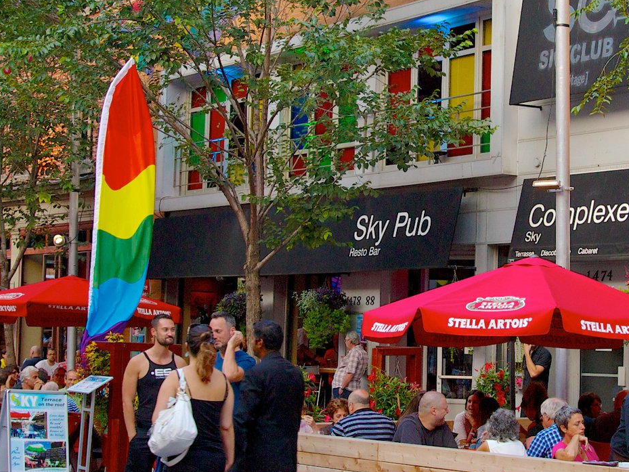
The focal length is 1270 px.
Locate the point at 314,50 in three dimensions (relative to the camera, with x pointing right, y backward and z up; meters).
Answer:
(0.01, -17.78, 2.59)

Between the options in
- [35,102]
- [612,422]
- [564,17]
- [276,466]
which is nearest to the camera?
[276,466]

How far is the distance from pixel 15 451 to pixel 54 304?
3.98m

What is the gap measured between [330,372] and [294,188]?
388cm

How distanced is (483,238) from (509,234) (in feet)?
1.87

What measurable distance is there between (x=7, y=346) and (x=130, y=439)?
22.2 metres

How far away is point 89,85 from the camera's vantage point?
62.7ft

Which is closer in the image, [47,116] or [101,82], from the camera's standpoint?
[101,82]

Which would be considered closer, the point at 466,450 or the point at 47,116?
the point at 466,450

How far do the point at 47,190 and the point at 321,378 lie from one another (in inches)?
296

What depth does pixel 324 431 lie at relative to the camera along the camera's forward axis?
42.8 feet

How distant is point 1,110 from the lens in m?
23.8

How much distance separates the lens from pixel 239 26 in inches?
764

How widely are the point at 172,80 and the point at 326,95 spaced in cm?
718

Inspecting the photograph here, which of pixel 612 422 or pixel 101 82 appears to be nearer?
pixel 612 422

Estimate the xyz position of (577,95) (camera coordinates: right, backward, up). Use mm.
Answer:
(3598, -17118, 1933)

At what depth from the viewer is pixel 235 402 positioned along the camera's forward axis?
8.31 m

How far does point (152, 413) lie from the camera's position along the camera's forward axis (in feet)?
31.9

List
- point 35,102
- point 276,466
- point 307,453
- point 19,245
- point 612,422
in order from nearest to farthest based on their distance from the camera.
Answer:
point 276,466 < point 307,453 < point 612,422 < point 35,102 < point 19,245

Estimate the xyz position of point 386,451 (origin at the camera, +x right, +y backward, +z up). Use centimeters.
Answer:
(54, -942, -159)

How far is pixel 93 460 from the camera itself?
551 inches

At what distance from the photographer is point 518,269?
35.5 feet

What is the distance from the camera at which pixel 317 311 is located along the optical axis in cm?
2110
